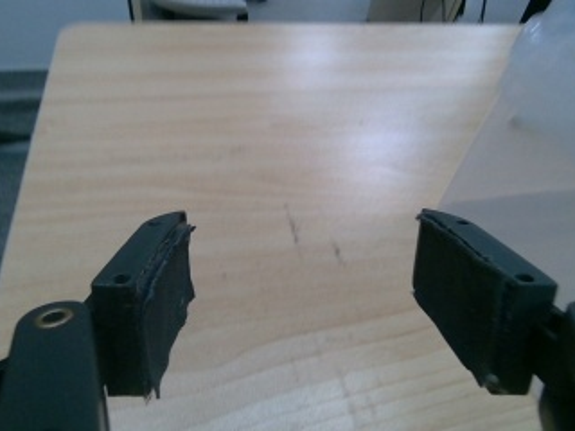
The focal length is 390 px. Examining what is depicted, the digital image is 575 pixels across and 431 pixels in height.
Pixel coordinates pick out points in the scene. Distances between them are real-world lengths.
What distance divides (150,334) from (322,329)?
0.127m

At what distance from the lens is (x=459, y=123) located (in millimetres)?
328

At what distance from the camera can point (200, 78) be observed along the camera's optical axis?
1.057 feet

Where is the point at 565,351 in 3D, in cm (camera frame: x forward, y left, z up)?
(6.6, -4.5, -2.2)

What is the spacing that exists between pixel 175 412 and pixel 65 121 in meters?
0.211

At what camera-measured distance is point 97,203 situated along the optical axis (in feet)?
0.711

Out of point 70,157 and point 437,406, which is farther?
point 70,157

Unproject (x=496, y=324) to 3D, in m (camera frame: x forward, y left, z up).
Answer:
(0.075, -0.039, -0.020)

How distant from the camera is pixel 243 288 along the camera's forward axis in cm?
19.5

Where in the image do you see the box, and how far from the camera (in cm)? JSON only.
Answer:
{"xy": [565, 135], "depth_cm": 15.0}

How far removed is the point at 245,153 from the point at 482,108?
0.733 feet

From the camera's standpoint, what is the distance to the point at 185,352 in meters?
0.168

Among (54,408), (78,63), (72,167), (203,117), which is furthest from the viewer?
(78,63)

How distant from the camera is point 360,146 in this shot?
0.946 feet

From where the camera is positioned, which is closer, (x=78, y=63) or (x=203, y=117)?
(x=203, y=117)

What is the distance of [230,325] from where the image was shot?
0.180m

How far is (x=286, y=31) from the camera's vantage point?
1.330ft

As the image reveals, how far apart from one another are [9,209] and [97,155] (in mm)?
877
